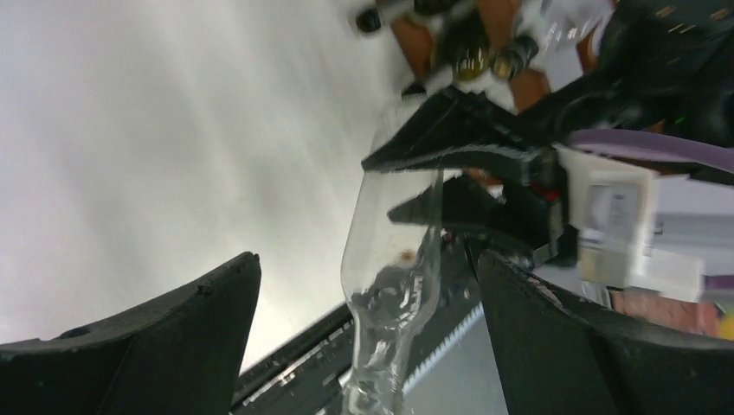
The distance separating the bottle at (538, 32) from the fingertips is 35.9 centimeters.
